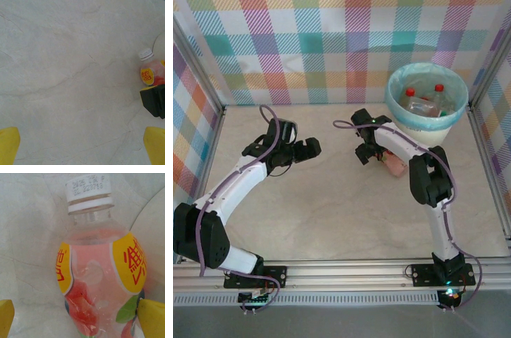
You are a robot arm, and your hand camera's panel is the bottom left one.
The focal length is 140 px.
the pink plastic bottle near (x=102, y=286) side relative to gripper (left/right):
right
